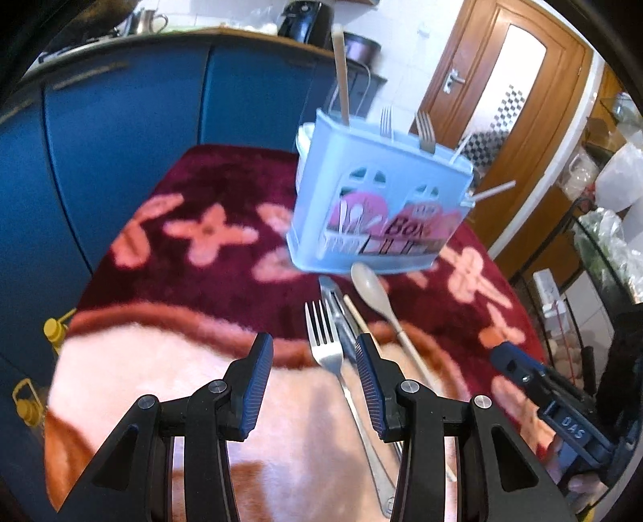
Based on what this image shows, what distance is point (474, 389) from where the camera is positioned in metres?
0.185

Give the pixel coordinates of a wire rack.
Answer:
(595, 249)

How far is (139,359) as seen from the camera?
13.3 centimetres

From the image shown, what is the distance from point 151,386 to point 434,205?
0.271 metres

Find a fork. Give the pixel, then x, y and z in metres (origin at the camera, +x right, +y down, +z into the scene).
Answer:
(324,341), at (0.006, 0.052, 0.187)

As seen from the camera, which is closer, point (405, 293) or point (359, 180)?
point (359, 180)

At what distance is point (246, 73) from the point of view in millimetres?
484

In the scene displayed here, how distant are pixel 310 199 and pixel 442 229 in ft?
0.497

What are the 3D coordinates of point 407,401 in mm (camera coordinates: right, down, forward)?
(30, 42, 71)

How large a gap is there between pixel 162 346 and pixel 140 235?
0.137m

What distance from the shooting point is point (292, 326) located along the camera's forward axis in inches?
7.47

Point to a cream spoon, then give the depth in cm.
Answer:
[372, 287], 23.0 cm

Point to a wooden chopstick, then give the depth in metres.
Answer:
(356, 315), 0.206 metres

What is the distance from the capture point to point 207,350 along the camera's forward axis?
155mm

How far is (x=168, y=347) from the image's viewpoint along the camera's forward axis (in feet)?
0.480

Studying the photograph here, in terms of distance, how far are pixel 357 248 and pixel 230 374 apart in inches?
6.95

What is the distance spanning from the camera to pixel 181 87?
0.367m

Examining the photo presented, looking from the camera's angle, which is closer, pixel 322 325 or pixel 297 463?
pixel 297 463

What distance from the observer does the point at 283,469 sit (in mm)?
117

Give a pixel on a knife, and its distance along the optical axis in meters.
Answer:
(336, 301), 0.216 meters

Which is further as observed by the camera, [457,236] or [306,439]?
[457,236]

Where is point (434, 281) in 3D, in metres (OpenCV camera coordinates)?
(0.144, 0.009, 0.279)
